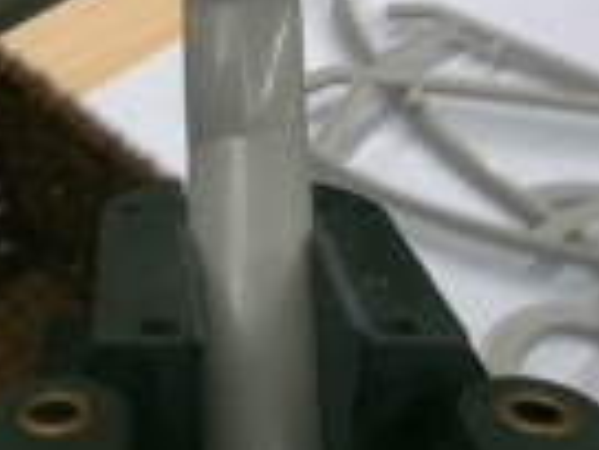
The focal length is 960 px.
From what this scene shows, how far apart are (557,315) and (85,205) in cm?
19.1

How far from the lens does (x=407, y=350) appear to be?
0.263 feet

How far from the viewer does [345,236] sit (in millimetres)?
99

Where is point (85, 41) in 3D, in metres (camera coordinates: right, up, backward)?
(-0.123, 0.105, -0.535)

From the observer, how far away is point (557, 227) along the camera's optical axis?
42.5cm

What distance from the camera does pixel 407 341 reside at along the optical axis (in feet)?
0.263

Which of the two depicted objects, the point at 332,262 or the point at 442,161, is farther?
the point at 442,161

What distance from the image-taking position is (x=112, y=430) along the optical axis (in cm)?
7.0

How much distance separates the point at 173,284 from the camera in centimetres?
8.8

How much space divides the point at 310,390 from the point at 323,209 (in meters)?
0.025

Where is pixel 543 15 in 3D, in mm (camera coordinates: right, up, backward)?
(127, 111, -526)

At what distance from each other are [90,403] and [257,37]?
0.174 feet

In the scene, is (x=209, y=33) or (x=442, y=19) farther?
(x=442, y=19)

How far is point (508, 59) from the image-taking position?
0.501m

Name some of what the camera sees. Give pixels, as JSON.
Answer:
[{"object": "grey hanger", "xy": [244, 218]}]

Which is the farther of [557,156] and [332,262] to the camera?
[557,156]

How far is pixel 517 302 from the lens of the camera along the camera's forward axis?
40.4cm

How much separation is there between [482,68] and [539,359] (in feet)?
0.564
